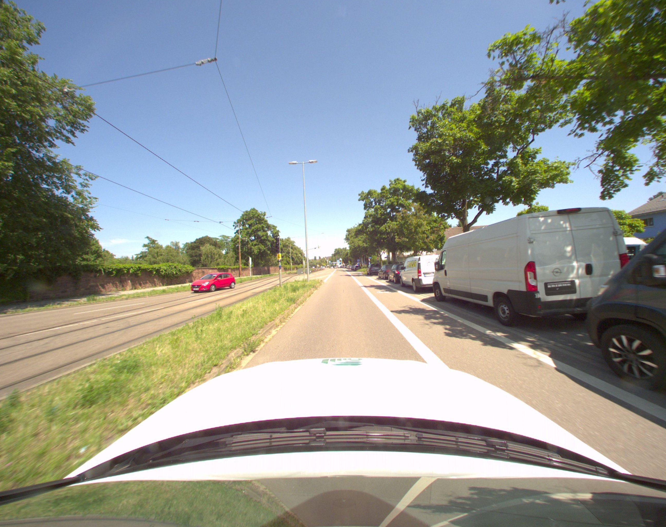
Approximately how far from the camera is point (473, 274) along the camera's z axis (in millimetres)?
7030

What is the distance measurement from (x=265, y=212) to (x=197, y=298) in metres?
49.1

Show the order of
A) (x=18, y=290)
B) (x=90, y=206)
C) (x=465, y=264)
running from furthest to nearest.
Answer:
(x=90, y=206) → (x=18, y=290) → (x=465, y=264)

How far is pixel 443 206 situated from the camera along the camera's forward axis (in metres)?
14.1

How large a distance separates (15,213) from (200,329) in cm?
1771

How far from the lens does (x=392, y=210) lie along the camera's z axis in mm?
31478

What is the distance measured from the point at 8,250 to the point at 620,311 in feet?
84.6

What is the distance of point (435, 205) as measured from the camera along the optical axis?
15.6m

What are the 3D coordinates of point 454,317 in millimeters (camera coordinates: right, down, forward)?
(3396, 1468, 6873)

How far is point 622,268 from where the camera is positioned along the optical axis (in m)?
3.07

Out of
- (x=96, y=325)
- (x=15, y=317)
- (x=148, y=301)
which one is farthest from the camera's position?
(x=148, y=301)

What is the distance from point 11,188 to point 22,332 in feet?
40.5

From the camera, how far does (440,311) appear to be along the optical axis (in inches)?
307

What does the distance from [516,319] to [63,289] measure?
27.4 meters

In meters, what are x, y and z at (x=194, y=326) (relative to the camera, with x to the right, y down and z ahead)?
(-3.32, 1.49, 6.13)

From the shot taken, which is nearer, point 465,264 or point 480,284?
point 480,284

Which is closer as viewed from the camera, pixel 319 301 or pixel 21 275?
pixel 319 301

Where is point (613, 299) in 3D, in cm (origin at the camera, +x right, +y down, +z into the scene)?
(365, 45, 317)

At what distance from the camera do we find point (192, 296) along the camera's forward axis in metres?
16.7

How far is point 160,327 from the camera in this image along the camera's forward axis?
24.2ft

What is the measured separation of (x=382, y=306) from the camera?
28.8ft

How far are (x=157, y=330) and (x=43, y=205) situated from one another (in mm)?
18209
